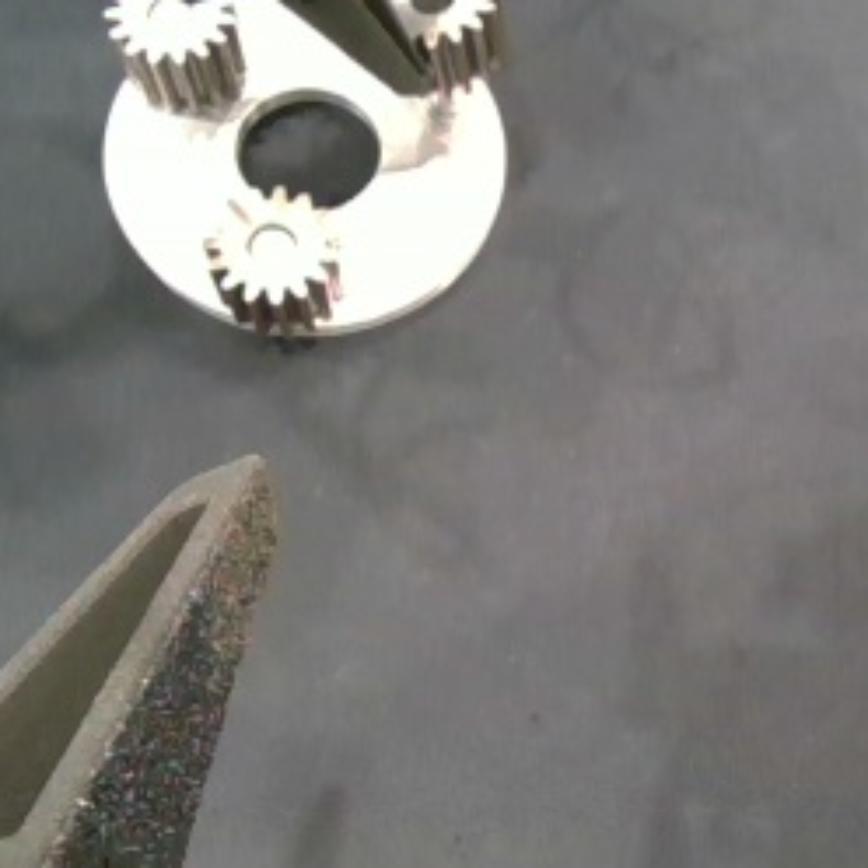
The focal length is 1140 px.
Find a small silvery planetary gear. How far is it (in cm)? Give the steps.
Location: (176, 36)
Opposite edges: (126, 68), (234, 18)
Apparent span = sqrt((234 - 126)^2 + (68 - 18)^2) = 119 px
True span ≈ 4.0 cm
Distance = focal length * true span / apparent span = 1140 * 4.0 / 119 = 38.3 cm
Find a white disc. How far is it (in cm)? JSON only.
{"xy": [418, 222], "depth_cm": 39.6}
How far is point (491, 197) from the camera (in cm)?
40.3
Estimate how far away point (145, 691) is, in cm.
9.1
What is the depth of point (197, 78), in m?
0.386
